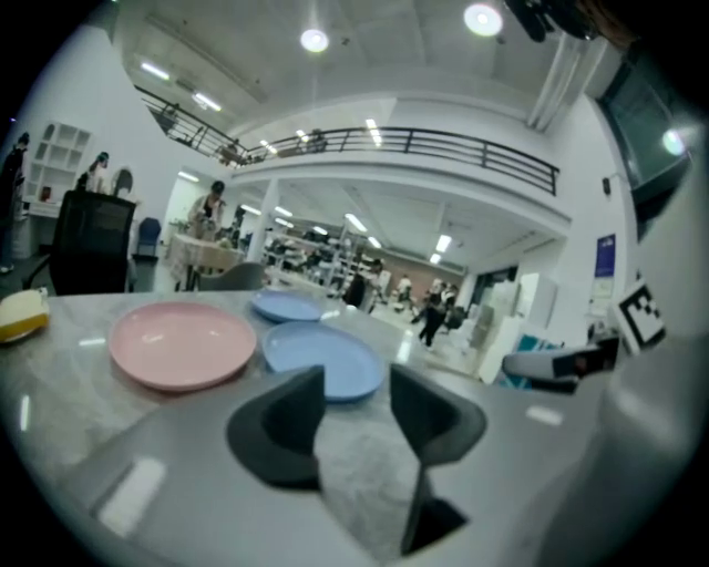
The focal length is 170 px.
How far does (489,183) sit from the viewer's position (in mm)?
1643

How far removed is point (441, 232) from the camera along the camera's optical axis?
389.8 cm

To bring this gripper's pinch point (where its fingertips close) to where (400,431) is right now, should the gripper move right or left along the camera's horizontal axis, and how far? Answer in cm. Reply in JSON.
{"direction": "right", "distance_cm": 5.9}

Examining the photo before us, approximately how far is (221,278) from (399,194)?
2.644m

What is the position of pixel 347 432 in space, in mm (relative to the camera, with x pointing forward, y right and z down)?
(180, -11, 200)

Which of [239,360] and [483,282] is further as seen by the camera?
[483,282]

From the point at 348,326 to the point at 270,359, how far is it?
0.375 metres

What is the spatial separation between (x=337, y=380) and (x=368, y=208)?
4449 millimetres

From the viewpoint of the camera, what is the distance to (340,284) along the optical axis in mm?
3216

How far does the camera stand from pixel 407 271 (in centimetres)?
549.9

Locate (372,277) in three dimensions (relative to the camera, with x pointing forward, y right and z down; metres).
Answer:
(2.762, 0.284, -0.108)

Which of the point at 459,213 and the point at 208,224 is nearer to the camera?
the point at 208,224

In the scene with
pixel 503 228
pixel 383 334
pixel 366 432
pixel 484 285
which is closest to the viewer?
pixel 366 432

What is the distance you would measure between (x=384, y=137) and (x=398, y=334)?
3418 millimetres

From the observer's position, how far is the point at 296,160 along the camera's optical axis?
9.206 ft

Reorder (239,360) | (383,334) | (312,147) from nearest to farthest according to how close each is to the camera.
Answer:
(239,360) → (383,334) → (312,147)

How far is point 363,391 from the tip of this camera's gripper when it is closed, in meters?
0.200

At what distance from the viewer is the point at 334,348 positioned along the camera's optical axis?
383 mm

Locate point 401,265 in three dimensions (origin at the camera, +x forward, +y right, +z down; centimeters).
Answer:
(559.6, 157.5, -64.3)

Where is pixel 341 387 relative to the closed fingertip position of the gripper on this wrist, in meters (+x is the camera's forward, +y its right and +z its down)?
(0.155, -0.032, 0.128)

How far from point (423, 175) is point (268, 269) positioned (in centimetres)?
350.5

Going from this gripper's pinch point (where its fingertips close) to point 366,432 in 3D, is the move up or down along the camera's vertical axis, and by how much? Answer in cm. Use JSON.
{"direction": "down", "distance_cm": 15.4}

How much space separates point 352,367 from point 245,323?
0.242m

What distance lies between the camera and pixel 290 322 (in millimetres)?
392

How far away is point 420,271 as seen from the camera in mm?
5376

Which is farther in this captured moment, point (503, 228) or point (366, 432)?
point (503, 228)

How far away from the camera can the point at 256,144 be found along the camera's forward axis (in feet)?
14.919
